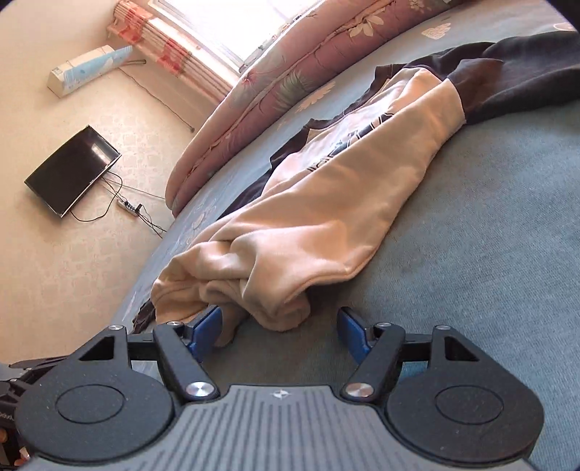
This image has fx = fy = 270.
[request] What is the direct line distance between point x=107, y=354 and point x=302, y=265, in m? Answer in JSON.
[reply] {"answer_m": 0.100}
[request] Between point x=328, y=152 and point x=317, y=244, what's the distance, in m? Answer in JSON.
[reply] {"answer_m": 0.206}
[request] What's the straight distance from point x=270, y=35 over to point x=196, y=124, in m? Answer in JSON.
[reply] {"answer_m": 1.190}
